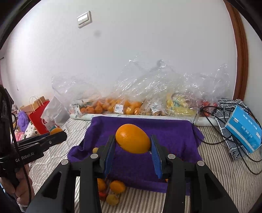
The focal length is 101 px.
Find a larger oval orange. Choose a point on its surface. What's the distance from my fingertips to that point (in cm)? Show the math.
Where the fingertips would meet: pixel (133, 139), depth: about 12.9 cm
Larger oval orange: pixel (133, 140), depth: about 10.2 cm
Forward = object depth - fingertip depth = 10.2 - 12.9 = -2.7 cm
Right of the fingertips: about -0.1 cm
Down from the fingertips: about -0.6 cm
Total distance = sqrt(forward^2 + right^2 + down^2) = sqrt((-2.7)^2 + (-0.1)^2 + (-0.6)^2) = 2.8 cm
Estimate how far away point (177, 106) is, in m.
0.331
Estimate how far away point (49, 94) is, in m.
0.645
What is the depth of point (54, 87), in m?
0.307
